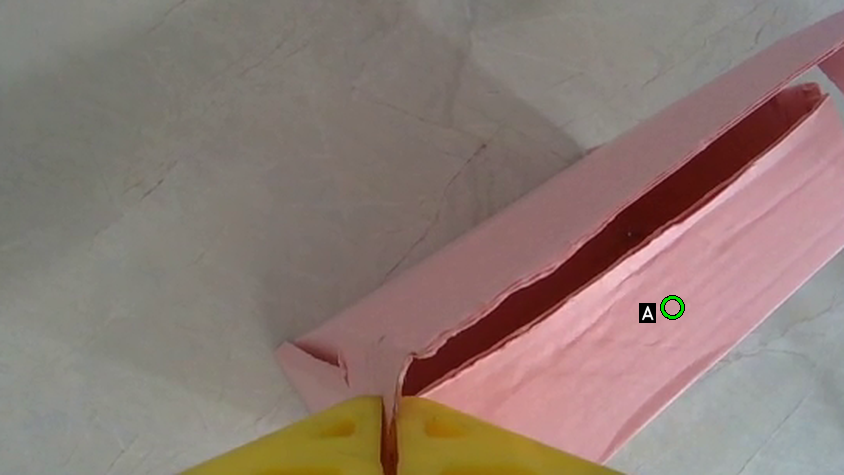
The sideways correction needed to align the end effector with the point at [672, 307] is 0.064 m to the right.
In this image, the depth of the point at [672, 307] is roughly 0.136 m.
